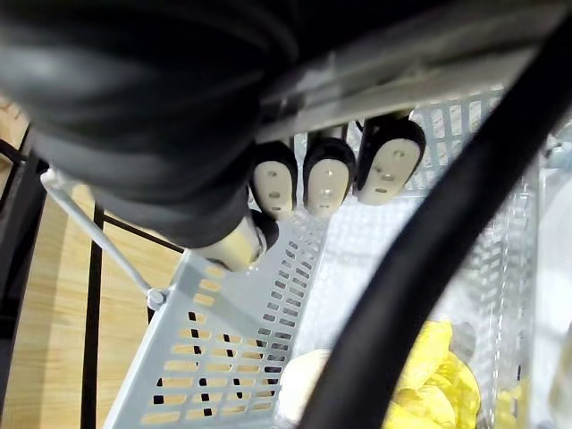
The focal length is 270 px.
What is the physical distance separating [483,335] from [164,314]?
0.292 metres

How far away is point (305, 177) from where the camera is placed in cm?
9.5

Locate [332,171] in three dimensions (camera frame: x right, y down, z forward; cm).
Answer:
(1.7, -1.8, 8.8)

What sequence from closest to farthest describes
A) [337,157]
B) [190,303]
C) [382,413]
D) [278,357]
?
[382,413] → [337,157] → [190,303] → [278,357]

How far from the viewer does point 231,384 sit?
0.250 metres

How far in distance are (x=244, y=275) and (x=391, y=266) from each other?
0.220 m

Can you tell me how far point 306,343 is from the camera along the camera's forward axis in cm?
33.1

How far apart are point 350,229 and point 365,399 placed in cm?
34.2

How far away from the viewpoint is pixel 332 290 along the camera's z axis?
1.158 feet

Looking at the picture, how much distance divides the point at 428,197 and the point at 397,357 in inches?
1.26

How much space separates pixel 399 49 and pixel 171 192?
0.057m

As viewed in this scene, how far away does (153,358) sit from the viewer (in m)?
0.194

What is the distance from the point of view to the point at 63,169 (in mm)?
59

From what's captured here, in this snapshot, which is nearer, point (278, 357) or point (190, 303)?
point (190, 303)

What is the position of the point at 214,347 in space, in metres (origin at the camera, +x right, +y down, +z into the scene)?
(-0.056, 0.107, 0.236)

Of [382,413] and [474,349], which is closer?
[382,413]

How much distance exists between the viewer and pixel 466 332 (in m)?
0.270

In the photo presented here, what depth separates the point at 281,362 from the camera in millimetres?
305

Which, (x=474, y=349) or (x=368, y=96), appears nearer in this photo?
(x=368, y=96)

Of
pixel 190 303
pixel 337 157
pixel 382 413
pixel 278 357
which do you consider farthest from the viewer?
pixel 278 357

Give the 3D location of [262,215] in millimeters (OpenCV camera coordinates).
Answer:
(-7, -4, 111)

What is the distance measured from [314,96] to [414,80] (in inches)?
0.86

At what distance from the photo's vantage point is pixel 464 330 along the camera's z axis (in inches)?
10.68
